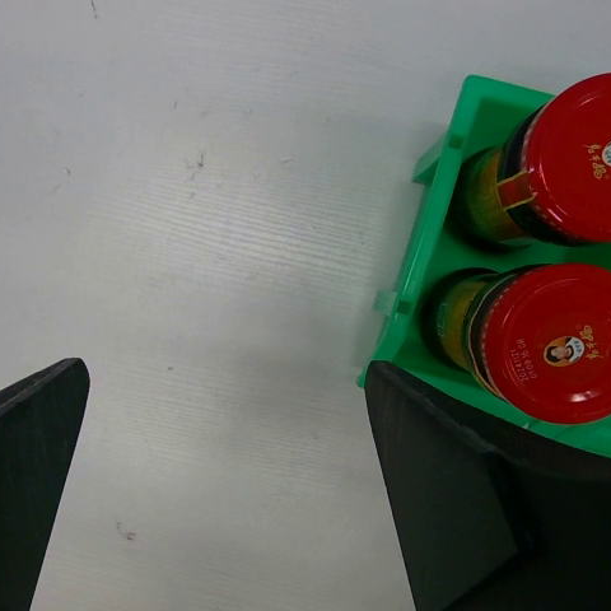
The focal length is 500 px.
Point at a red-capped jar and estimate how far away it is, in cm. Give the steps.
Position in the image: (570, 181)
Edges: (554, 98), (554, 242)
Span in the image = 242 - 98 = 144 px
Physical span ~ 5.8 cm
Depth = focal length * physical span / span in the image = 500 * 5.8 / 144 = 20.1 cm
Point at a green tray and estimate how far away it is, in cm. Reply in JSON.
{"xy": [491, 107], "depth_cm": 25.5}
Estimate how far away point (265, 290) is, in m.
0.346
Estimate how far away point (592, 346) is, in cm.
19.6
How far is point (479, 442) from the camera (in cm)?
8.4
